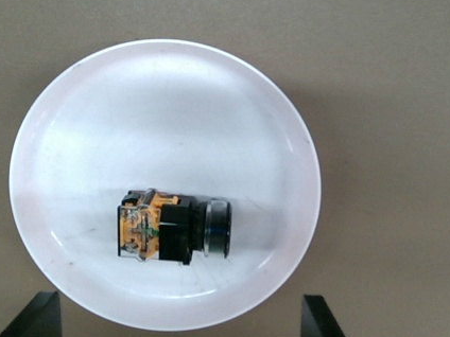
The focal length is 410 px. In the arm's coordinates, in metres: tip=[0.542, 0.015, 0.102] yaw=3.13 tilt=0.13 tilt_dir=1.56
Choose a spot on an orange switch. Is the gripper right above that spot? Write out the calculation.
Orange switch: pixel (173, 226)
Spot straight below the gripper: (191, 225)
Offset right in the image ≈ -0.010 m
Offset up in the image ≈ 0.000 m
Image right, in the arm's axes = (cos(yaw), sin(yaw)) = (cos(3.13), sin(3.13)) = (-1.000, 0.012)
Image up, in the arm's axes = (-sin(yaw), cos(yaw)) = (-0.012, -1.000)
Move = offset right × image right + offset up × image up = -0.010 × (-1.000, 0.012) + 0.000 × (-0.012, -1.000) = (0.010, 0.000) m
Target = tip + move = (0.542, 0.015) + (0.010, 0.000) = (0.552, 0.015) m
Distance to move = √(0.010² + 0.000²) = 0.010 m
Lined up (within 0.02 m)? 0.010 < 0.02, so yes
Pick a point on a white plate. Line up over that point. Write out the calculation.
White plate: pixel (168, 90)
Spot straight below the gripper: (191, 225)
Offset right in the image ≈ -0.013 m
Offset up in the image ≈ 0.076 m
Image right, in the arm's axes = (cos(yaw), sin(yaw)) = (cos(3.13), sin(3.13)) = (-1.000, 0.012)
Image up, in the arm's axes = (-sin(yaw), cos(yaw)) = (-0.012, -1.000)
Move = offset right × image right + offset up × image up = -0.013 × (-1.000, 0.012) + 0.076 × (-0.012, -1.000) = (0.012, -0.076) m
Target = tip + move = (0.542, 0.015) + (0.012, -0.076) = (0.554, -0.061) m
Distance to move = √(0.012² + (-0.076)²) = 0.077 m
Lined up before moving (within 0.02 m)? 0.077 ≥ 0.02, so no
